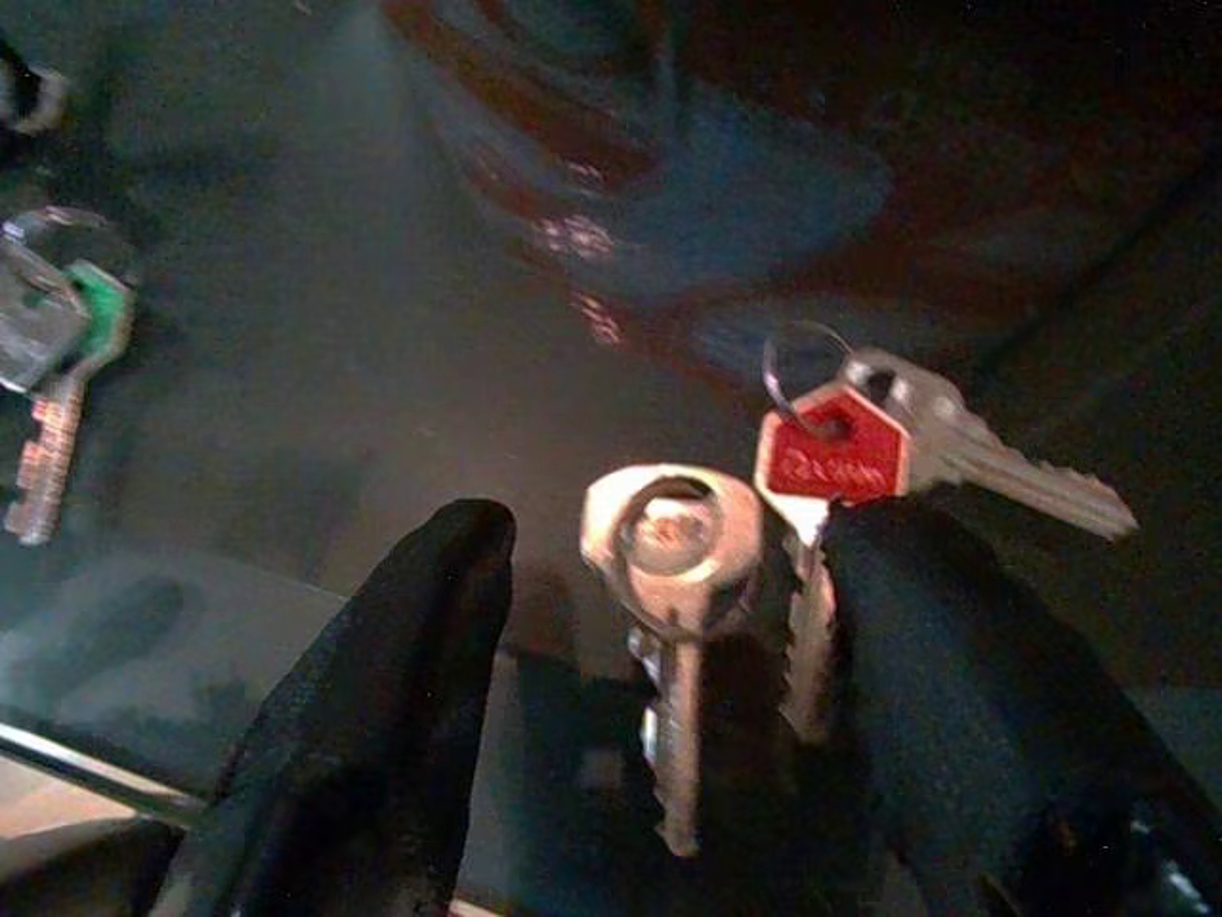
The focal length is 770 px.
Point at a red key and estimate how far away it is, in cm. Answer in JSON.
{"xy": [854, 463], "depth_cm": 10.8}
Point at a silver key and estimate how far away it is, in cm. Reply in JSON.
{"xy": [673, 535], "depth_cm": 10.3}
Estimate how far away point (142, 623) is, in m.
0.12
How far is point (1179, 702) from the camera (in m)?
0.10
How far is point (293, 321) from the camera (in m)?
0.14
